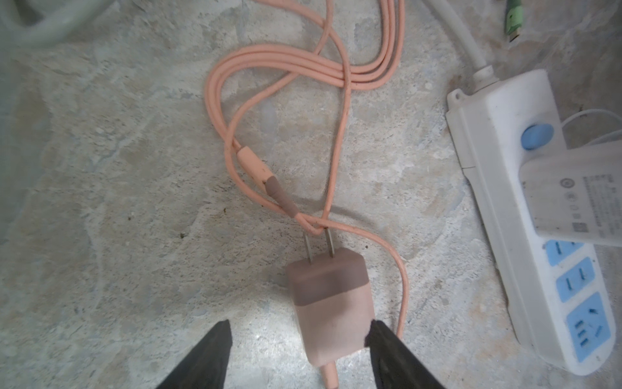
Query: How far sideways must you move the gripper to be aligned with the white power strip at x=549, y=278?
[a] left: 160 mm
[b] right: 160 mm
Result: [b]
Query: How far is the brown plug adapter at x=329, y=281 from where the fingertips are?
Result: 27 mm.
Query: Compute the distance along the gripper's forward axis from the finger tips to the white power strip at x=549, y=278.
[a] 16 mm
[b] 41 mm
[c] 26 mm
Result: [b]
